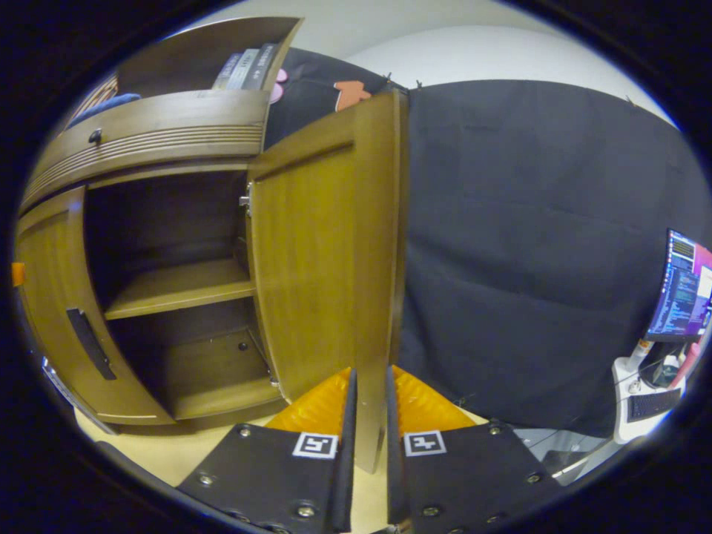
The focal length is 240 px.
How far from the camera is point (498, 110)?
1.978ft

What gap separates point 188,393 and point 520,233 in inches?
41.64

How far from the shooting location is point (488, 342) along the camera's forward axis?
29.63 inches

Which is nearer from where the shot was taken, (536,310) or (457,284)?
(536,310)

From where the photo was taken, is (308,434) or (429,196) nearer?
(308,434)

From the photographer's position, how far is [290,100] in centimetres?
59.6

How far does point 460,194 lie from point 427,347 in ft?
2.446

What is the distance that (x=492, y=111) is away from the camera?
619 millimetres

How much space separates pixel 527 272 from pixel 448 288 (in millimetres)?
317

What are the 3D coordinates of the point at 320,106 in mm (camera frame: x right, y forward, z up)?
(-141, 667, 658)

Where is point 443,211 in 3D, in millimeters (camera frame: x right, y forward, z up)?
(332, 841, 241)

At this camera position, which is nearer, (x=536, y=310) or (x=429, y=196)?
(x=536, y=310)

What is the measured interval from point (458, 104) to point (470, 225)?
62.3 cm

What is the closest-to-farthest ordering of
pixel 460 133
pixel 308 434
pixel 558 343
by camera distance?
1. pixel 308 434
2. pixel 558 343
3. pixel 460 133

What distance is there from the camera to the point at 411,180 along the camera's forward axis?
3.045ft

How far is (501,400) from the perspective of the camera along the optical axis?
28.84 inches

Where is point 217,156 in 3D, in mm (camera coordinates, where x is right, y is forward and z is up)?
(-186, 245, 168)

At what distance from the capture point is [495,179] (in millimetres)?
680

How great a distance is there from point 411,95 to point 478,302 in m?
1.129

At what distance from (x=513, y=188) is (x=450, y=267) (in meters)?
0.409

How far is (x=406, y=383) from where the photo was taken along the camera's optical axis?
114 mm

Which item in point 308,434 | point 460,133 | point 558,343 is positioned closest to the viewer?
point 308,434

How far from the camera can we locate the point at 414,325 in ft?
3.378
